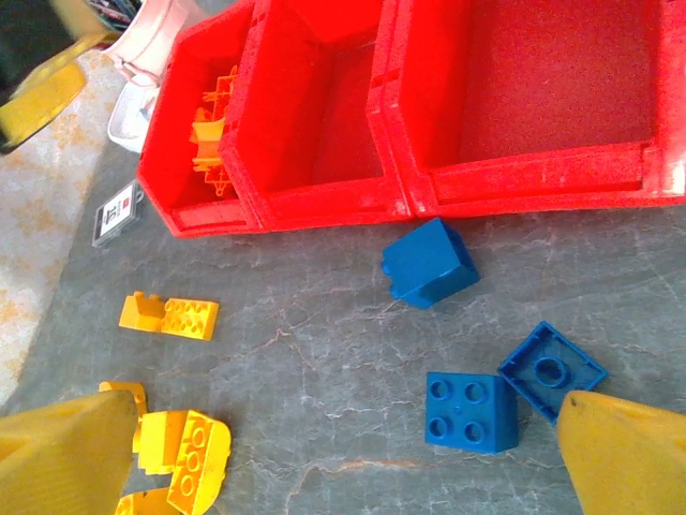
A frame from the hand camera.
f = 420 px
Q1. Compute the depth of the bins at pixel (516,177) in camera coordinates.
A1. Roughly 197 millimeters.

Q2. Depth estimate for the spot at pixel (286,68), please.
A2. Roughly 312 millimeters.

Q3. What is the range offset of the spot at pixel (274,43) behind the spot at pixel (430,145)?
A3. Roughly 73 millimeters.

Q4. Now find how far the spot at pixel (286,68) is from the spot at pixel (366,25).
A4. Roughly 73 millimeters.

